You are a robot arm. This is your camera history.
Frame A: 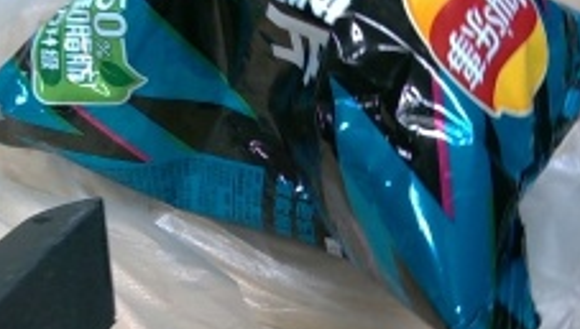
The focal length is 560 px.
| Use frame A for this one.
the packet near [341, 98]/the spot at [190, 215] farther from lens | spot at [190, 215] |
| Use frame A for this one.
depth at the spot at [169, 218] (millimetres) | 215 |
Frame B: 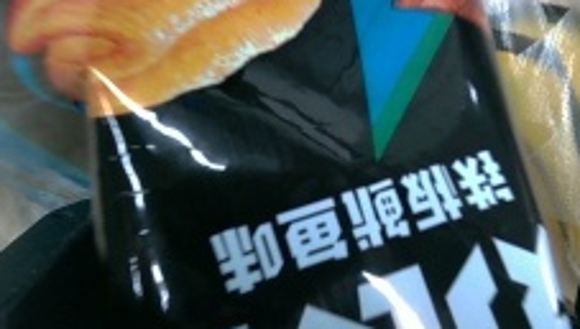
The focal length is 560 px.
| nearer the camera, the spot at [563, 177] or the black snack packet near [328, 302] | black snack packet near [328, 302] |
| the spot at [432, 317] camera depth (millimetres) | 57 |
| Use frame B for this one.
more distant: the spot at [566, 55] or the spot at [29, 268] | spot at [566, 55] |
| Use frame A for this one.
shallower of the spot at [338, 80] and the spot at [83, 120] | spot at [338, 80] |
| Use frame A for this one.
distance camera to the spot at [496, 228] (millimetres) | 136 |
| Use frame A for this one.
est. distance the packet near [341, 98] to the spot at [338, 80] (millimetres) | 5 |
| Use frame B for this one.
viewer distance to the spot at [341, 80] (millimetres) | 64 |
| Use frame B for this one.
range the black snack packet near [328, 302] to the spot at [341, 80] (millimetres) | 25 |
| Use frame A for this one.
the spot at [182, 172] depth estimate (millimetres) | 211 |
